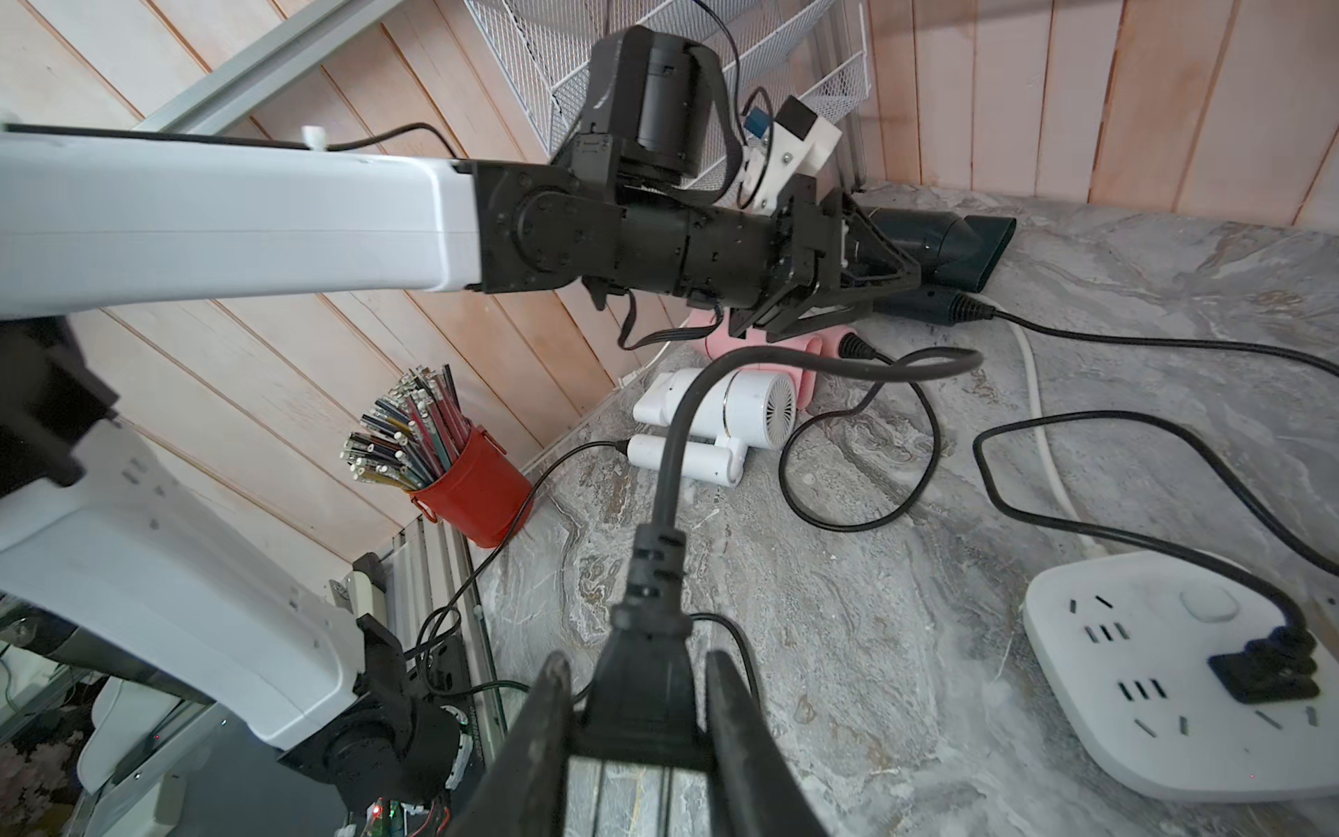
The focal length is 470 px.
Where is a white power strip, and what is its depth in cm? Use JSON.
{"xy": [1195, 726], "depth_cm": 20.6}
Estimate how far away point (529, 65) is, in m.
0.455
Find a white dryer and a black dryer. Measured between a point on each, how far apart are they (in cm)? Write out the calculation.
White dryer: at (752, 409), depth ≈ 40.6 cm
Black dryer: at (934, 240), depth ≈ 44.3 cm
Gap in the image plane ≈ 23.6 cm
Depth gap = 44.3 - 40.6 = 3.7 cm
Distance = sqrt(gap in the image plane^2 + depth gap^2) = sqrt(23.6^2 + 3.7^2) = 23.9 cm
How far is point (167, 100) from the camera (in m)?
0.393
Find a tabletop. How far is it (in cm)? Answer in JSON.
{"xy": [906, 651], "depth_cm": 29.6}
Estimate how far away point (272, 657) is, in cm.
25.1
